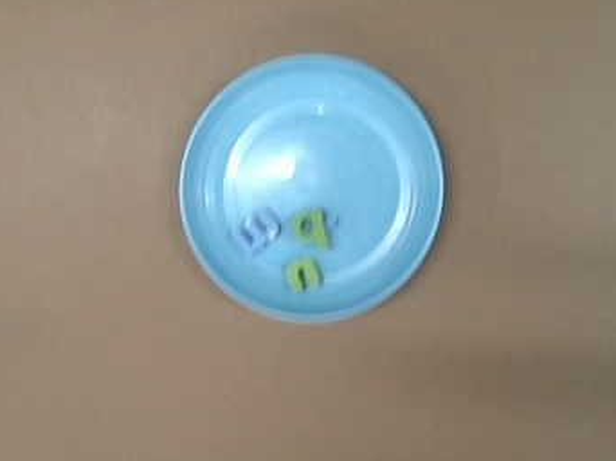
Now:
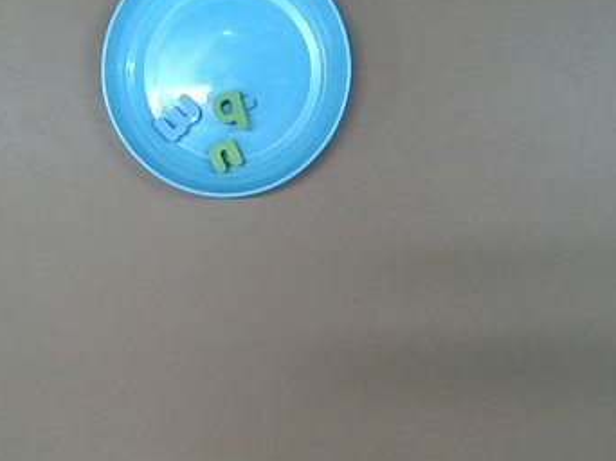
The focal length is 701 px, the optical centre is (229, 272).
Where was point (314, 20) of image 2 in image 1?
[407, 141]
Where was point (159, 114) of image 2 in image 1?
[236, 226]
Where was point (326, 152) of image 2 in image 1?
[411, 278]
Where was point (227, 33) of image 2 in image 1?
[313, 148]
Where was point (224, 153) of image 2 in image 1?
[301, 273]
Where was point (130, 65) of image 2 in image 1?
[210, 175]
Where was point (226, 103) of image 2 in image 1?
[306, 222]
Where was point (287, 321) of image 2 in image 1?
[355, 450]
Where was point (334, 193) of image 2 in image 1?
[416, 322]
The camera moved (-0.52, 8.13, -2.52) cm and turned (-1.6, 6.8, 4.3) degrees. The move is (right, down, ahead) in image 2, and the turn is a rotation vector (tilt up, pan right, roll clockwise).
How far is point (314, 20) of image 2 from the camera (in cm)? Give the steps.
In image 1: (407, 141)
Lens distortion: small
Without the rotation = (407, 141) rotated by (1.6, -6.8, -4.3) degrees = (311, 114)
Disparity in y = 114 - 20 = 94 px
Pixels from centre = 114 - 272 = -158 px
Depth = (focal length * move down - pixels from centre * move ahead) / disparity = (701 * 8.13 - (-158) * (-2.52)) / 94 = (5699.13 - 398.16) / 94 = 5300.97 / 94 = 56.4 cm
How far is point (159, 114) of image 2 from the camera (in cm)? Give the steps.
In image 1: (236, 226)
Lens distortion: small
Without the rotation = (236, 226) rotated by (1.6, -6.8, -4.3) degrees = (148, 209)
Disparity in y = 209 - 114 = 95 px
Pixels from centre = 209 - 272 = -63 px
Depth = (focal length * move down - pixels from centre * move ahead) / disparity = (701 * 8.13 - (-63) * (-2.52)) / 95 = (5699.13 - 158.76) / 95 = 5540.37 / 95 = 58.3 cm
